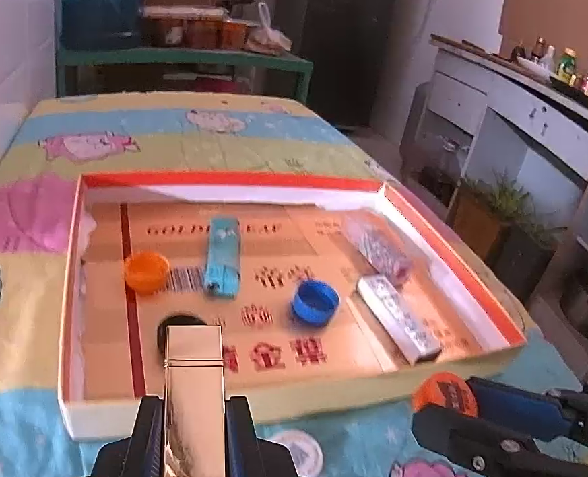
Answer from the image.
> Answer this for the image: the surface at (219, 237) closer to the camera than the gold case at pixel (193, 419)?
no
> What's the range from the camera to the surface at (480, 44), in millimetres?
Estimated at 1921 millimetres.
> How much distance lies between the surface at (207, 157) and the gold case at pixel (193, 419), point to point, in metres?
Best guess: 0.397 metres.
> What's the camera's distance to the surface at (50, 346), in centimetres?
The camera is 20.0 centimetres from the surface at (50, 346).
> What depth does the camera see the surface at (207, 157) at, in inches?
Roughly 18.4 inches from the viewpoint.
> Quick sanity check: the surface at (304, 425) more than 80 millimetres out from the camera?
yes
